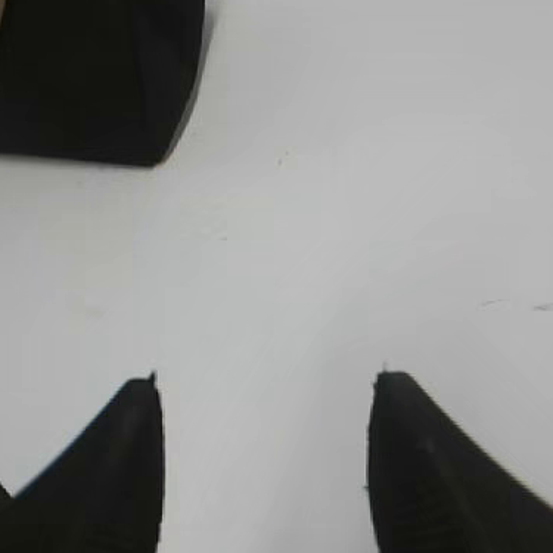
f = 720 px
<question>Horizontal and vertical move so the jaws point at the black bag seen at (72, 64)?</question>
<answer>0.095 meters to the left / 0.022 meters up.</answer>
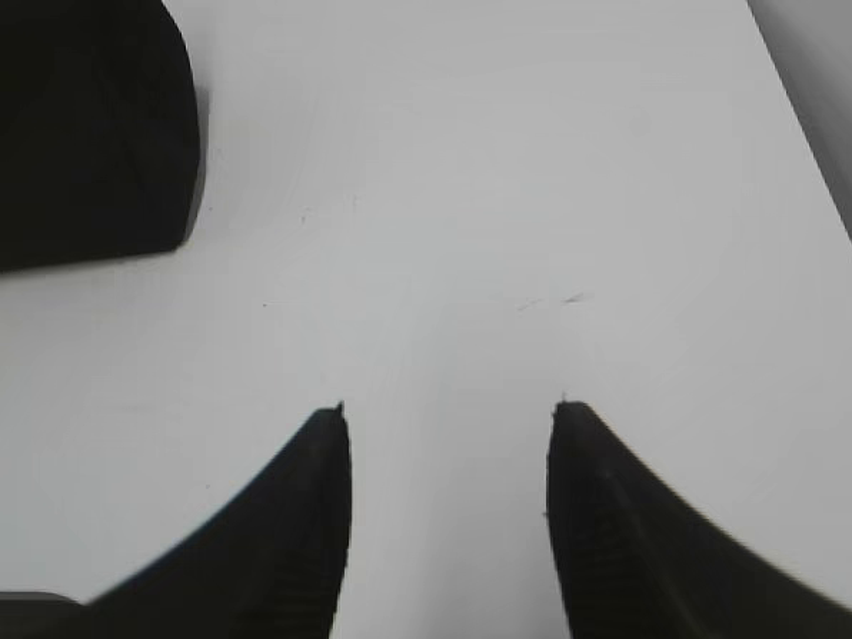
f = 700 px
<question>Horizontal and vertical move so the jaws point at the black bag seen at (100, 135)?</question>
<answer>0.167 meters to the left / 0.011 meters up.</answer>
